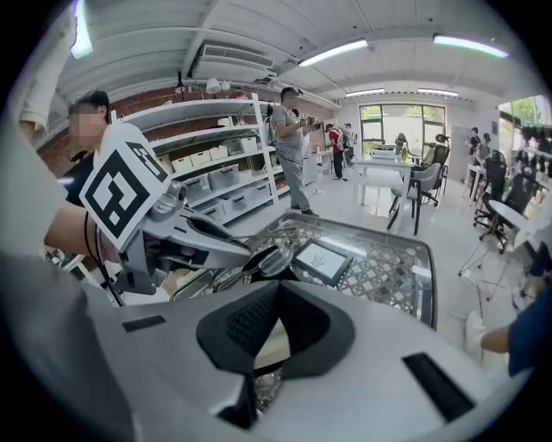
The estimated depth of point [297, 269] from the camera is 0.37 meters.
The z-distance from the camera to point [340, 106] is 4.15 meters.
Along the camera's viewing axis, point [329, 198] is 2.38 meters out.
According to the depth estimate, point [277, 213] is 2.18 meters from the camera.
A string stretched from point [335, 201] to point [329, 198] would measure 0.17 meters.
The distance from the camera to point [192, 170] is 1.41 meters.
